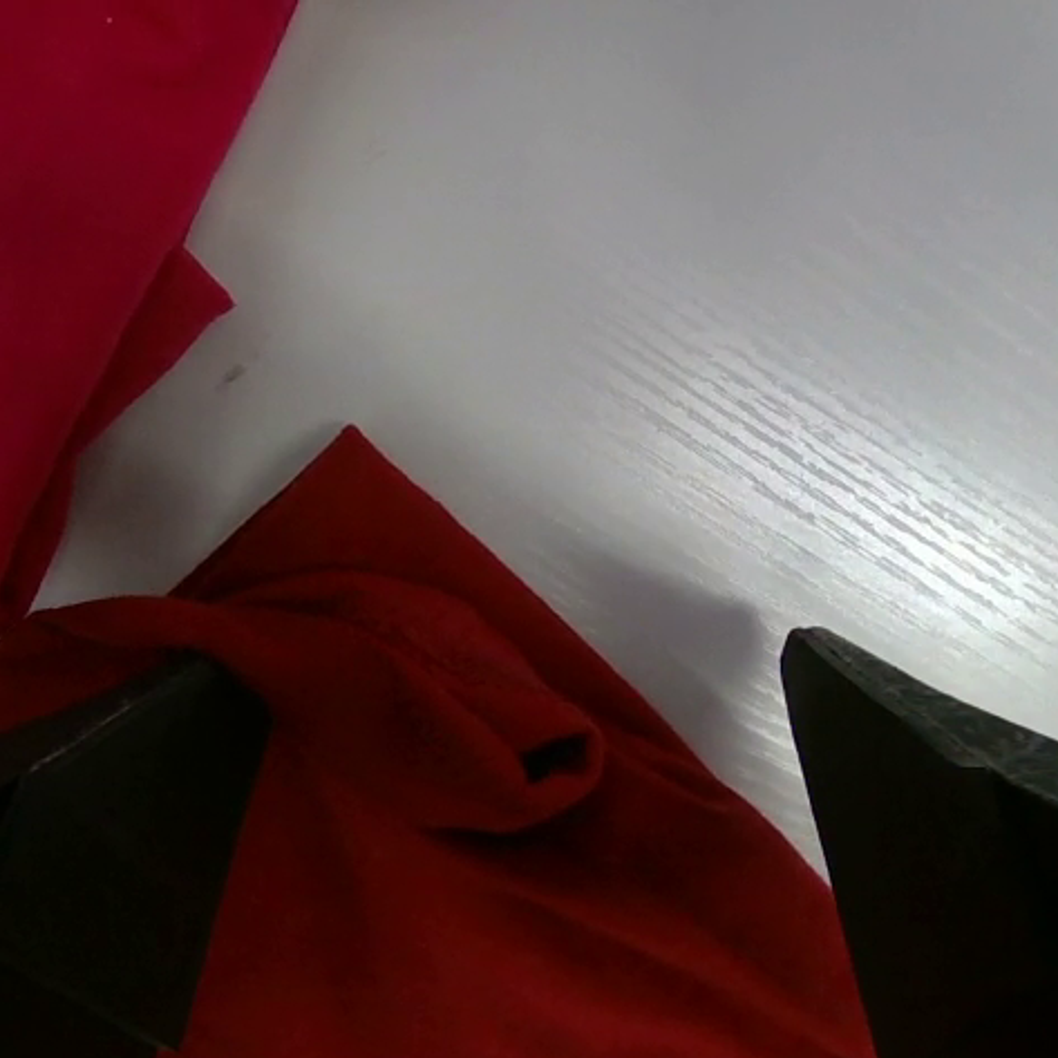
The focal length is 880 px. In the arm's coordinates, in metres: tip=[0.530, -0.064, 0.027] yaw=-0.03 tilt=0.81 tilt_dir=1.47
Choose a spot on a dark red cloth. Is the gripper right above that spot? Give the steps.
Dark red cloth: pixel (493, 873)
Going straight down, the gripper lands at: (521, 638)
Offset right in the picture ≈ -0.006 m
Offset up in the picture ≈ -0.043 m
Picture right, in the arm's axes = (cos(yaw), sin(yaw)) = (cos(-0.03), sin(-0.03)) = (1.000, -0.030)
Picture up, in the arm's axes = (-sin(yaw), cos(yaw)) = (0.030, 1.000)
Move = offset right × picture right + offset up × picture up = -0.006 × (1.000, -0.030) + (-0.043) × (0.030, 1.000) = (-0.007, -0.043) m
New position = tip + move = (0.530, -0.064) + (-0.007, -0.043) = (0.523, -0.107) m
Length of the move = √((-0.007)² + (-0.043)²) = 0.044 m
Lined up (within 0.02 m)? 0.044 ≥ 0.02, so no
